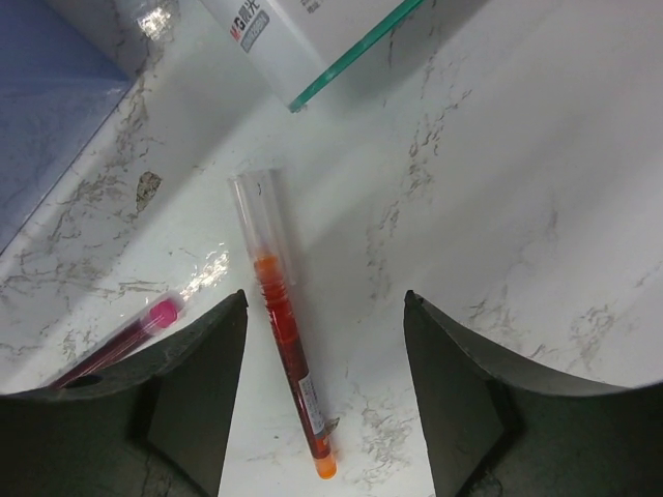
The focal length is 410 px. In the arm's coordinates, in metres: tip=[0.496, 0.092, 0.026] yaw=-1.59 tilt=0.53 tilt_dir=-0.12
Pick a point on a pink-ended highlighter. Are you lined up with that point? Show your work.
Pink-ended highlighter: pixel (148, 325)
Where the gripper would land: (322, 292)
Offset right in the image: about -0.068 m
Offset up in the image: about -0.009 m
Image right, in the arm's axes = (cos(yaw), sin(yaw)) = (cos(-1.59), sin(-1.59)) = (-0.019, -1.000)
Image up, in the arm's axes = (-sin(yaw), cos(yaw)) = (1.000, -0.019)
Move = offset right * image right + offset up * image up = -0.068 * (-0.019, -1.000) + (-0.009) * (1.000, -0.019) = (-0.008, 0.068) m
Goal = tip + move = (0.496, 0.092) + (-0.008, 0.068) = (0.488, 0.160) m
Distance to move = sqrt((-0.008)^2 + 0.068^2) = 0.068 m
Lined up (within 0.02 m)? 0.068 >= 0.02, so no
